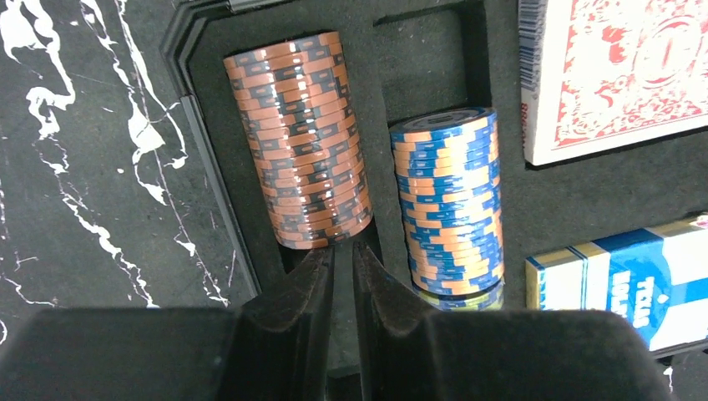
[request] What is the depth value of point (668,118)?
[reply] 0.137 metres
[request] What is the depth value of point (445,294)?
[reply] 0.145 metres
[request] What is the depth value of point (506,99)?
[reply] 0.134 metres
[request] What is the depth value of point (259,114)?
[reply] 0.115 metres
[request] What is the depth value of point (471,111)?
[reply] 0.135 metres
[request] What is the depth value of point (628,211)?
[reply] 0.157 metres
